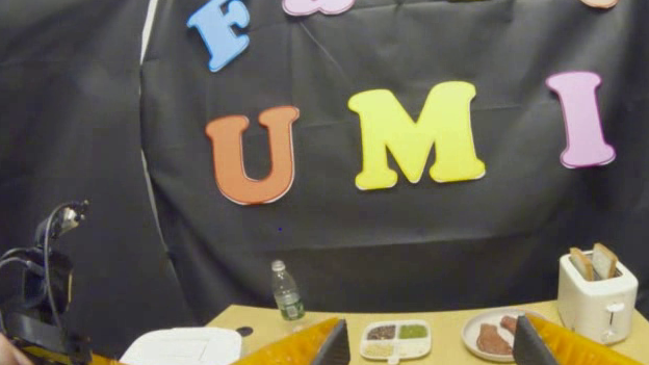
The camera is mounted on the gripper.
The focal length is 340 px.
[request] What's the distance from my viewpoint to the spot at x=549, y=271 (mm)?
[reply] About 732 mm from the camera.
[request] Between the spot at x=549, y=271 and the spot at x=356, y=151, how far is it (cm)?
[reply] Close to 67.0 cm.
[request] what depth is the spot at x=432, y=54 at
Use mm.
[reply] The depth is 841 mm.
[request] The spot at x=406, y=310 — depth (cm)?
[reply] Close to 86.5 cm.
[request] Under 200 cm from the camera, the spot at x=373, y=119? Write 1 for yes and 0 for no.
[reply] 1
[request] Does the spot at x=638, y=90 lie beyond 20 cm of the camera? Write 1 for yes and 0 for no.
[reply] 1
